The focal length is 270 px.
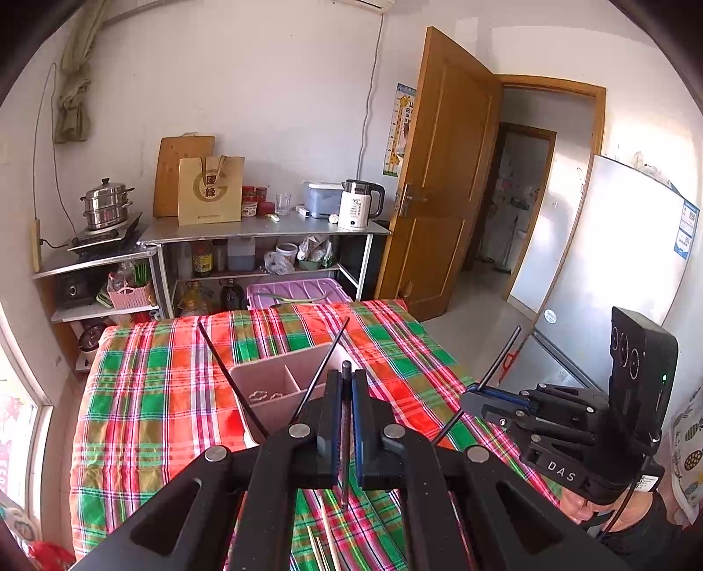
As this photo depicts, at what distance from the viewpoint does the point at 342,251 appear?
1.684 metres

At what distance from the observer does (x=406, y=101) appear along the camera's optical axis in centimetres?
139.6

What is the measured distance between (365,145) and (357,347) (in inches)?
56.96

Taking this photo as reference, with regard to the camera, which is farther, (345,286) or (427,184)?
(345,286)

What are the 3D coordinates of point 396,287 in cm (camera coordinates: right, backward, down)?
(29.7, -164.5, -12.7)

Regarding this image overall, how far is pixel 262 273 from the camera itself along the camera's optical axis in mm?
1470

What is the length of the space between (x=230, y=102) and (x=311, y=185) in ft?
2.255

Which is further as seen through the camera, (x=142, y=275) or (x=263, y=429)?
(x=142, y=275)

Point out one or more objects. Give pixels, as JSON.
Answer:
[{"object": "thin black chopstick", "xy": [345, 439]}]

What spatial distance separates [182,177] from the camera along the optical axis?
92.4 centimetres

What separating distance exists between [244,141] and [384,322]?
49.61 inches

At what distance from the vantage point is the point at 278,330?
0.568 m

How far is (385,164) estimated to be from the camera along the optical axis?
5.312ft

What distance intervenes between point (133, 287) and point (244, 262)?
2.137 feet

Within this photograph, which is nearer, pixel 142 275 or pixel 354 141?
pixel 142 275

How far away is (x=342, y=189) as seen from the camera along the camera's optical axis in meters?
1.345

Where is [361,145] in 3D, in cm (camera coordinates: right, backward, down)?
(8.6, -147.7, -102.0)

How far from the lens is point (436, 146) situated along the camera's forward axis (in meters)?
1.215
